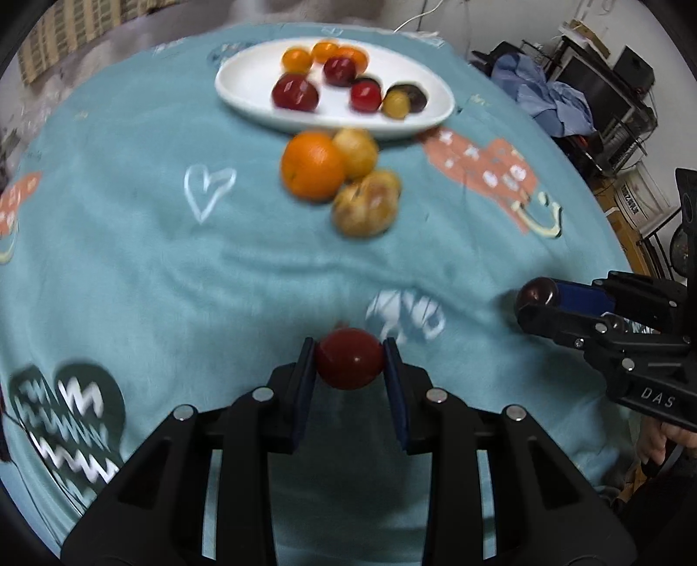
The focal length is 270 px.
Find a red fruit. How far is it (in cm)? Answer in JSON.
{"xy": [350, 358], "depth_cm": 10.6}
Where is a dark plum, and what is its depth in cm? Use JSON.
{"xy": [537, 293], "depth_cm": 12.5}
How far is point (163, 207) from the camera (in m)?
0.154
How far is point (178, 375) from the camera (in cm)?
11.6
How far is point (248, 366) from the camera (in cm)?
12.6
